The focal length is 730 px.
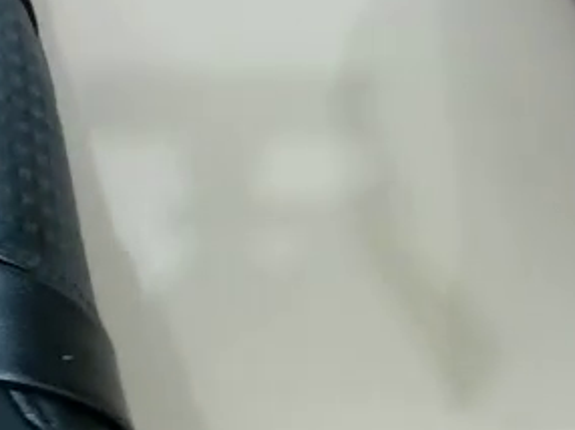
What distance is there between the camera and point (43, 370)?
112mm

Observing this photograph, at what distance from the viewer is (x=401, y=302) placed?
20.7cm

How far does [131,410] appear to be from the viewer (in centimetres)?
19.3

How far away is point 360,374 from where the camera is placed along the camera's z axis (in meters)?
0.20

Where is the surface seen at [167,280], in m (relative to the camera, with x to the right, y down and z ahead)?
(-0.032, 0.017, 0.194)

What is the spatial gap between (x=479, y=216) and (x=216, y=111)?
81 millimetres

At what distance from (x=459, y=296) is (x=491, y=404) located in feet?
0.12

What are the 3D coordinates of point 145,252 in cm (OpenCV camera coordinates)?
(-3.8, 1.0, 19.2)

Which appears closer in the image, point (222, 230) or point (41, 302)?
point (41, 302)

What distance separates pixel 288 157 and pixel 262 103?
0.02m

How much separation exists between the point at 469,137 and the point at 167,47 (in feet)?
0.29

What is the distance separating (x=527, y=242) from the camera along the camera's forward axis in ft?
0.70

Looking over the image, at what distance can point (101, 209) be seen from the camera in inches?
7.48

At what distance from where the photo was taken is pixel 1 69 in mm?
140

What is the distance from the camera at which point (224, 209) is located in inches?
7.72

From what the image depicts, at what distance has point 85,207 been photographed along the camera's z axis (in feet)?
0.62

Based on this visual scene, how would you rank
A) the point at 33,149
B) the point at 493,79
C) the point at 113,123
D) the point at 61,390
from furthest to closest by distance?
1. the point at 493,79
2. the point at 113,123
3. the point at 33,149
4. the point at 61,390

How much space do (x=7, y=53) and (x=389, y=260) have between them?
11.7 cm

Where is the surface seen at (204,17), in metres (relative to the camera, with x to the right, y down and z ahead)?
(-0.022, -0.054, 0.194)

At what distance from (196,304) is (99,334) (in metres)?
0.07

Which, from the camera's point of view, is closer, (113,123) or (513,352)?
(113,123)

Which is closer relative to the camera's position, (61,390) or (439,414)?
(61,390)

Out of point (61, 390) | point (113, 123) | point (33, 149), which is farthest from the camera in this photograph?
point (113, 123)
